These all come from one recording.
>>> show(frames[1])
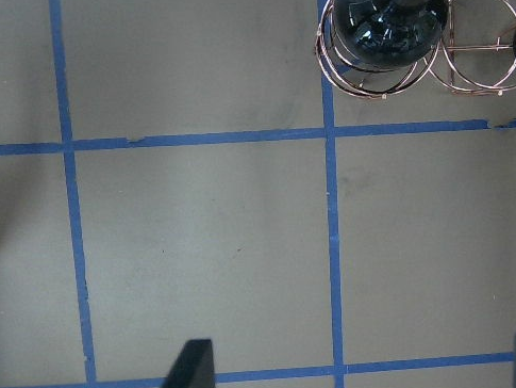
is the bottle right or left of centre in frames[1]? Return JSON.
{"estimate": "right"}
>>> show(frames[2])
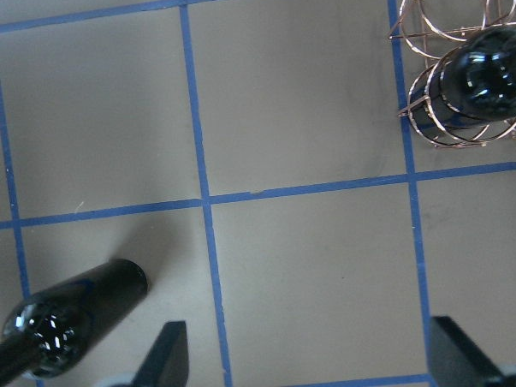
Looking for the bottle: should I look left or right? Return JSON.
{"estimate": "left"}
